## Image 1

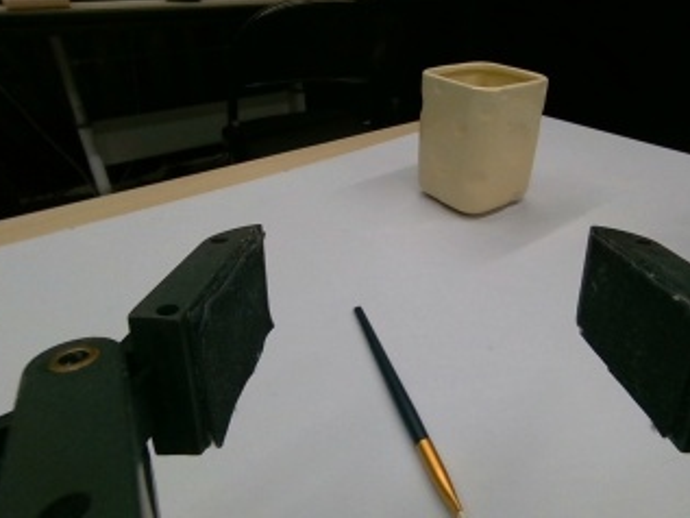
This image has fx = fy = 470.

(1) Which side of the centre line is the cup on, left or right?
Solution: right
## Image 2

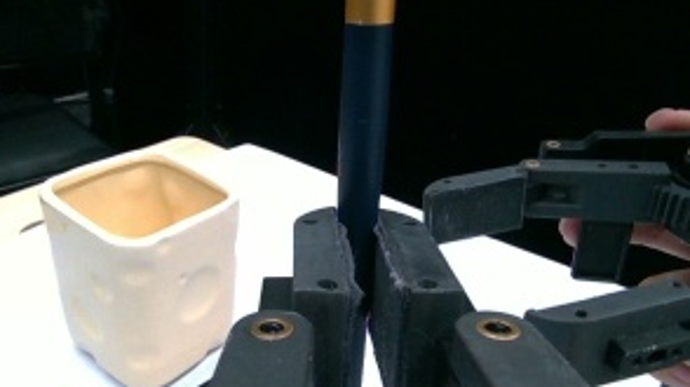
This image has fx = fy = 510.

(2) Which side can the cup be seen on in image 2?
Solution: left
